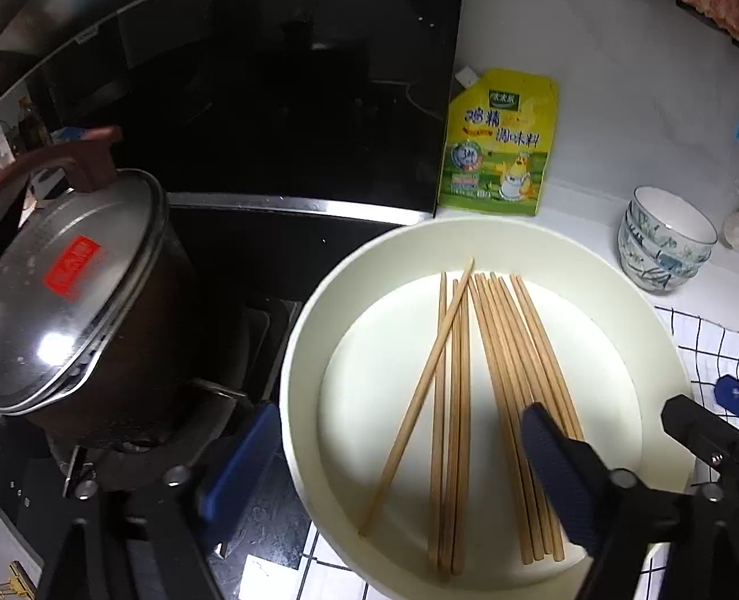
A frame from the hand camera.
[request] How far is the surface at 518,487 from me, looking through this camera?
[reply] 7.6 in
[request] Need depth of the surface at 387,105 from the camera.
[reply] 11.5 in
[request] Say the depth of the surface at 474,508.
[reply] 7.5 in
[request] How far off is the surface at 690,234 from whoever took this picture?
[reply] 11.1 in
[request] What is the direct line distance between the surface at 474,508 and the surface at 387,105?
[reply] 13.3 in
